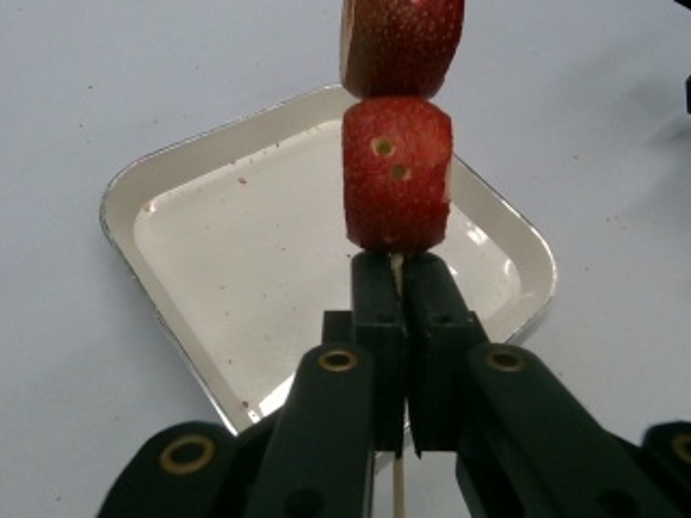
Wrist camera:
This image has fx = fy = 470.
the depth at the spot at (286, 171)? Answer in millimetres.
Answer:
225 millimetres
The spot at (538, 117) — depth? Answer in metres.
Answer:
0.282 metres
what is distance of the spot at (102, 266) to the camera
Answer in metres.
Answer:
0.188 metres
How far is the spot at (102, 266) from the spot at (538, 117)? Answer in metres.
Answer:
0.250 metres
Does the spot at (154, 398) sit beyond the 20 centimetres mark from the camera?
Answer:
no
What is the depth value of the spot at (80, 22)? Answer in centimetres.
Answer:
26.6 centimetres
